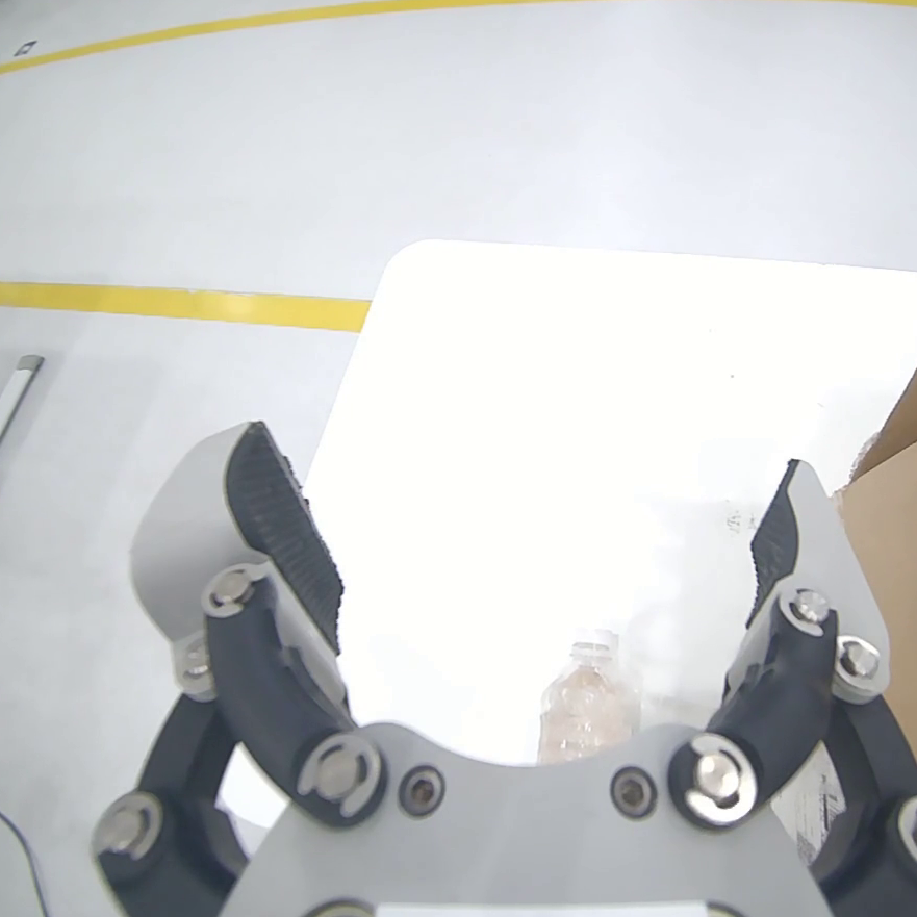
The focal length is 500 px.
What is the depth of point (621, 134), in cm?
142.1
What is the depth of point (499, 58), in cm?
162.0
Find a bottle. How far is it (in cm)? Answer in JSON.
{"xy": [589, 709], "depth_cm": 37.9}
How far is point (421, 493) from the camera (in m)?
0.467
